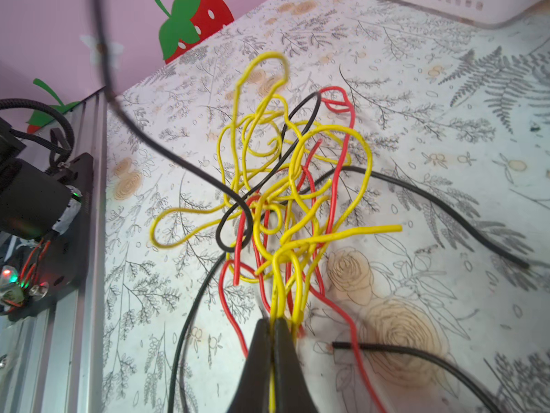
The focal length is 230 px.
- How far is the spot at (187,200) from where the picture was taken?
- Estimated at 22.2 cm.
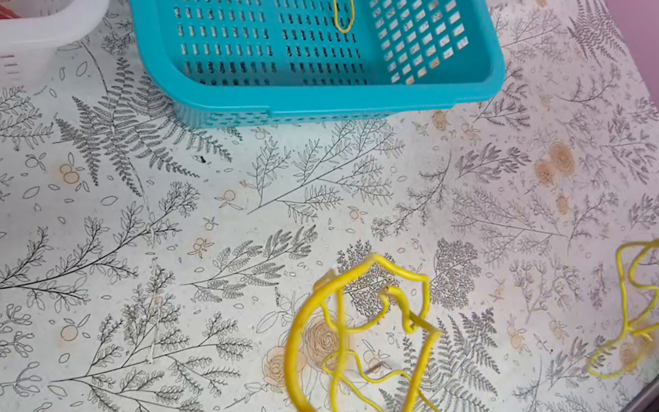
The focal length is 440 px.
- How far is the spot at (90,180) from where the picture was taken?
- Estimated at 28.6 cm.
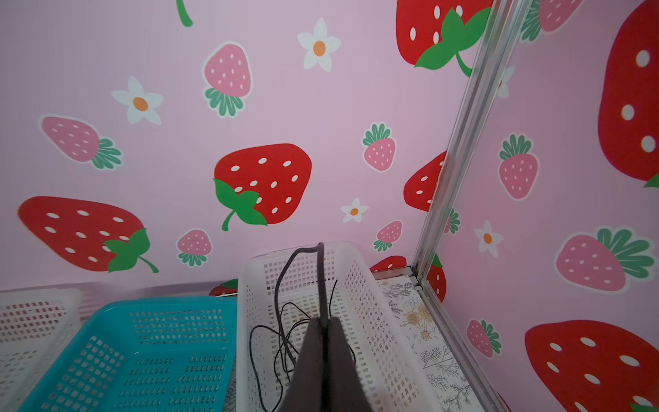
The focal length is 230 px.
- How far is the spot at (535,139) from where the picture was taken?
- Estimated at 33.6 cm.
